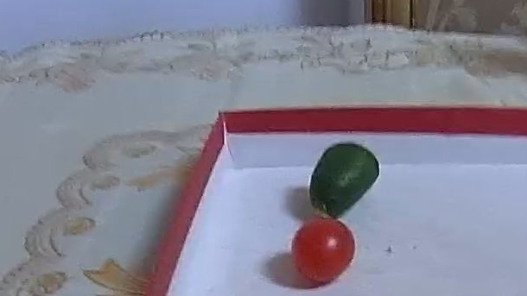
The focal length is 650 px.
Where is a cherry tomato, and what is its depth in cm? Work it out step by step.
Pixel: (325, 247)
Edges: (299, 272), (345, 225)
Size in pixels = √((345 − 299)² + (272 − 225)²) = 66 px
Physical size ≈ 2.7 cm
Distance = focal length × physical size / size in pixels = 650 × 2.7 / 66 = 26.6 cm
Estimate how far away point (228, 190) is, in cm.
35.0
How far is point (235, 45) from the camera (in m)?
0.65
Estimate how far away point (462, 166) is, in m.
0.36
